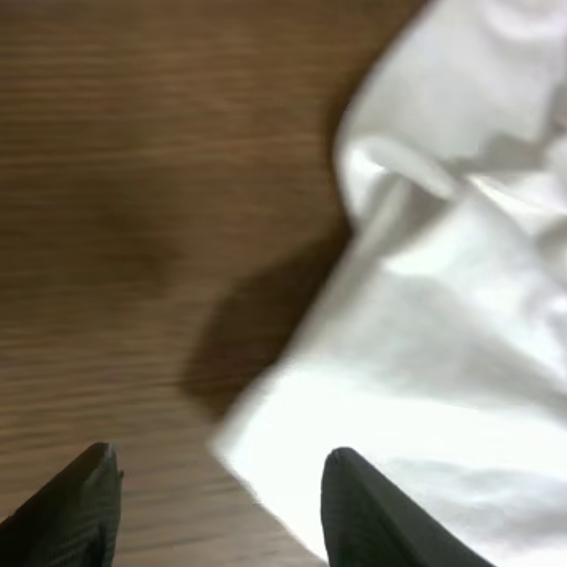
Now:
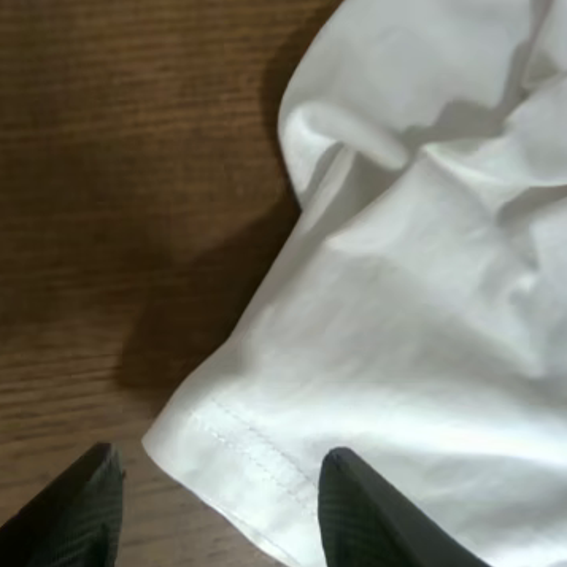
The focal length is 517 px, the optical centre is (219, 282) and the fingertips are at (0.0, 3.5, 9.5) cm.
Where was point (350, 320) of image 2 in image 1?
[401, 336]
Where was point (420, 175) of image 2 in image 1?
[465, 203]
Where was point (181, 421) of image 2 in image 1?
[242, 427]
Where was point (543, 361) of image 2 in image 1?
out of view
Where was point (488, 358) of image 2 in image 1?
[526, 375]
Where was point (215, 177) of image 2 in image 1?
[276, 200]
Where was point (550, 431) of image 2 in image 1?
out of view
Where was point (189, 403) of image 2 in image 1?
[249, 410]
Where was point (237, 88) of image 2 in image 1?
[300, 120]
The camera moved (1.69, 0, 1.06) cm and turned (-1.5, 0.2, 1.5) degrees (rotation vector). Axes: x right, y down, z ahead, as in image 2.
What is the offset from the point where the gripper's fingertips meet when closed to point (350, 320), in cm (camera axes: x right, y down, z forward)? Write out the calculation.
Match in image 1: (401, 336)
Lens distortion: small
Without the rotation = (401, 336) rotated by (1.5, -0.2, -1.5) degrees = (400, 318)
Shift in x = 400 - 350 = 50 px
Pixels from centre = 400 - 219 = 181 px
Depth = (focal length * move right - pixels from centre * move ahead) / shift = (517 * 1.69 - 181 * 1.06) / 50 = (873.73 - 191.86) / 50 = 681.87 / 50 = 13.6 cm
Right of the camera = (x - centre x) * depth / focal length = (350 - 219) * 13.6 / 517 = 3.4 cm
Down from the camera = (y - centre y) * depth / focal length = (320 - 282) * 13.6 / 517 = 1.0 cm
Offset = (right, down, depth) - fingertips = (3.4, 1.0, 13.6) - (0.0, 3.5, 9.5) = (3.4, -2.5, 4.1) cm
Between the fingers? no
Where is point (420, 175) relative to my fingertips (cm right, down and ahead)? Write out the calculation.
Match in image 1: (465, 203)
Lens distortion: small
Without the rotation = (465, 203) rotated by (1.5, -0.2, -1.5) degrees = (462, 183)
Shift in x = 462 - 420 = 42 px
Pixels from centre = 462 - 219 = 243 px
Depth = (focal length * move right - pixels from centre * move ahead) / shift = (517 * 1.69 - 243 * 1.06) / 42 = (873.73 - 257.58) / 42 = 616.15 / 42 = 14.7 cm
Right of the camera = (x - centre x) * depth / focal length = (420 - 219) * 14.7 / 517 = 5.7 cm
Down from the camera = (y - centre y) * depth / focal length = (175 - 282) * 14.7 / 517 = -3.0 cm
Offset = (right, down, depth) - fingertips = (5.7, -3.0, 14.7) - (0.0, 3.5, 9.5) = (5.7, -6.5, 5.2) cm
Between the fingers? no
